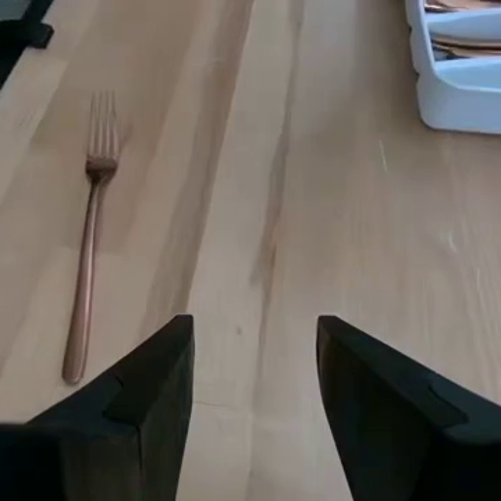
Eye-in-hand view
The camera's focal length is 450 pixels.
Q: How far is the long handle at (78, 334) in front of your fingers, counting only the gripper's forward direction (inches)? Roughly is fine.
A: To be level with the long handle at (78, 334), the gripper must still advance 5 in.
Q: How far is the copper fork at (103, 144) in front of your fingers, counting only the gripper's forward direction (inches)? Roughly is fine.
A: To be level with the copper fork at (103, 144), the gripper must still advance 9 in.
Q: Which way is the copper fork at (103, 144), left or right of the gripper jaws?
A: In this image, the copper fork at (103, 144) sits on the gripper's left.
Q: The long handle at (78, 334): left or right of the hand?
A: In the photo, the long handle at (78, 334) is found to the left of the gripper.
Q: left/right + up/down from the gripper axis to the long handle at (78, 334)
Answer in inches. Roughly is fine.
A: To line the gripper up with the long handle at (78, 334) in its own frame, it should move 3 in left and 3 in down.
